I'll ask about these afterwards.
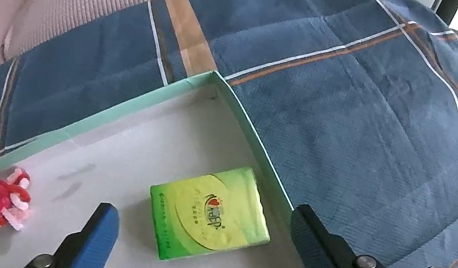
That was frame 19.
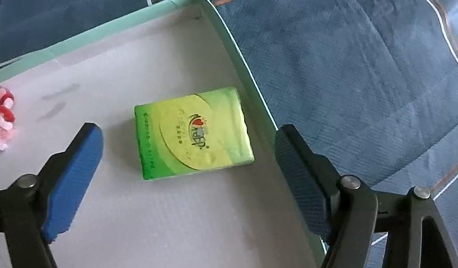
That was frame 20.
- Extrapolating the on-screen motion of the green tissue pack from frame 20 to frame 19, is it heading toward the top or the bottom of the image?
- The bottom
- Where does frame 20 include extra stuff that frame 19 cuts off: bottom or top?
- Bottom
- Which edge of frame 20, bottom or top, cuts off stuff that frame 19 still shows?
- Top
